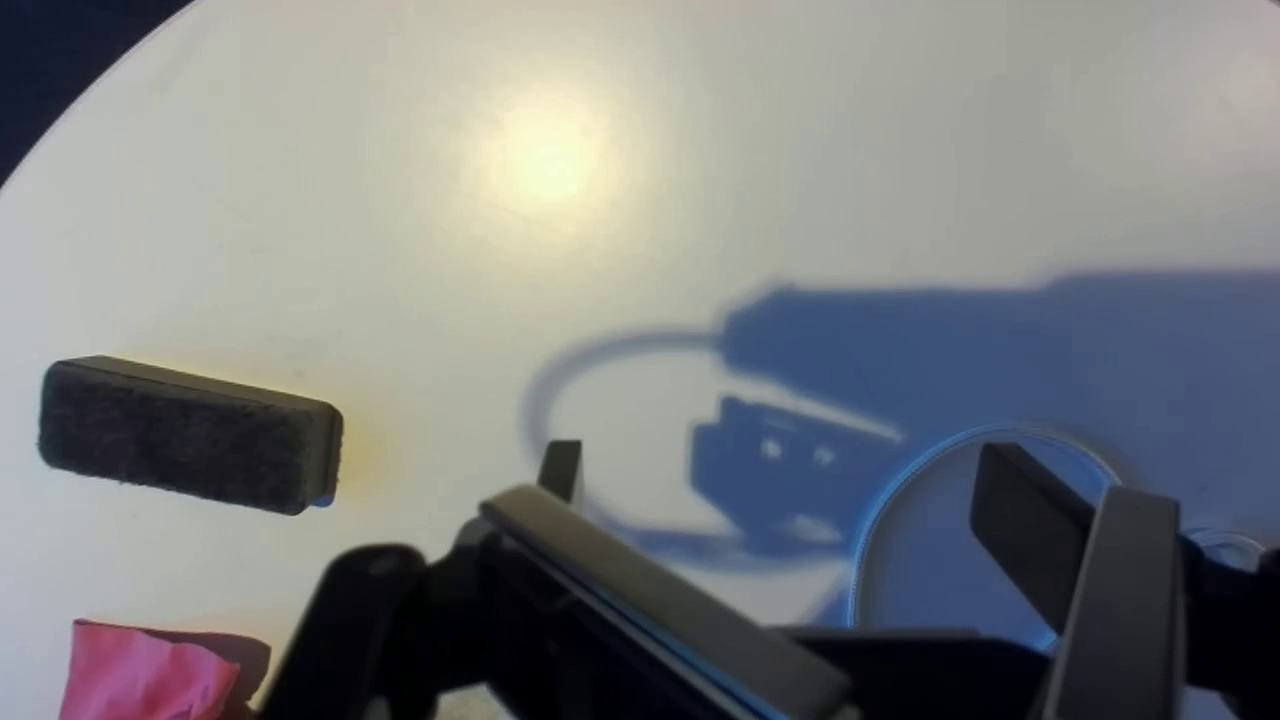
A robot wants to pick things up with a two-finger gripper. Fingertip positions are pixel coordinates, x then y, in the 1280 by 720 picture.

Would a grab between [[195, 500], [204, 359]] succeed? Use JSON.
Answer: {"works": true}

